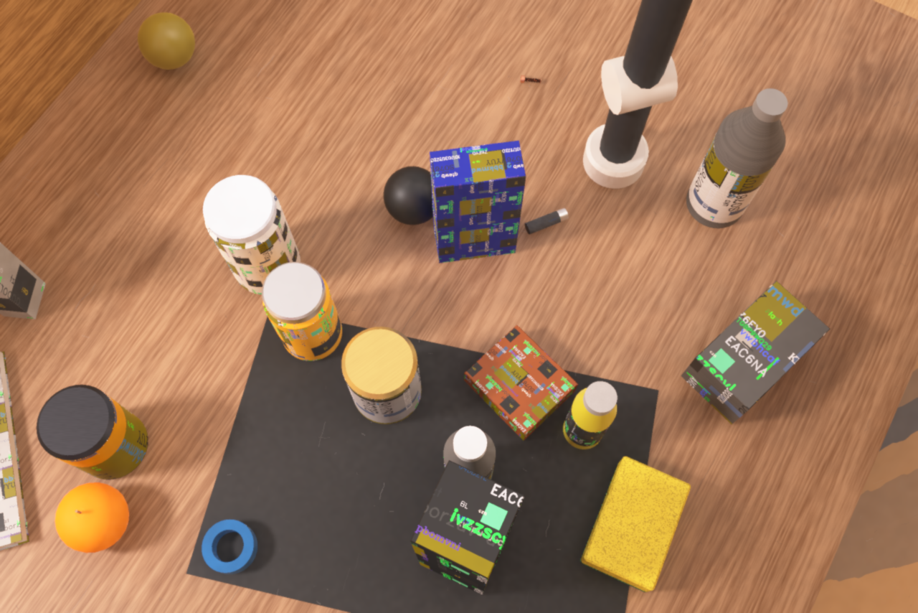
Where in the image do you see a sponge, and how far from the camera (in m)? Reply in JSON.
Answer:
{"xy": [635, 525], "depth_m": 0.912}

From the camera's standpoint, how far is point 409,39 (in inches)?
45.69

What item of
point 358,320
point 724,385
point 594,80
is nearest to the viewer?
point 724,385

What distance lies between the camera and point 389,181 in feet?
3.374

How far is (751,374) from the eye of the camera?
93.6 cm

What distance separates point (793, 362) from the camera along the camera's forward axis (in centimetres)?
94.0

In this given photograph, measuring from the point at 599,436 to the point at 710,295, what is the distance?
23.3 centimetres

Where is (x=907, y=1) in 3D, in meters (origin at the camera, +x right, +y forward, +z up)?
(1.023, 2.094, 0.694)

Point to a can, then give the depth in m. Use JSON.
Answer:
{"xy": [382, 375], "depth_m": 0.888}

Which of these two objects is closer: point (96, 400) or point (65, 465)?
point (96, 400)

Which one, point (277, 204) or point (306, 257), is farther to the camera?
point (306, 257)

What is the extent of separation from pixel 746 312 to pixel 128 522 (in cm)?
67.0

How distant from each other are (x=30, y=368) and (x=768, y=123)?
81.7 centimetres

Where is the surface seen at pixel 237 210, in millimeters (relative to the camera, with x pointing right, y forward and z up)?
(-219, 909, 95)

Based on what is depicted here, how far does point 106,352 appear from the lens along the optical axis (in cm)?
101.3

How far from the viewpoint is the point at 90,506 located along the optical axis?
0.892 metres

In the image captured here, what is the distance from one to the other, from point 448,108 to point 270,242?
1.041 feet

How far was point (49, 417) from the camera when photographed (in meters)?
0.874

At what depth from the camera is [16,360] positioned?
3.312ft
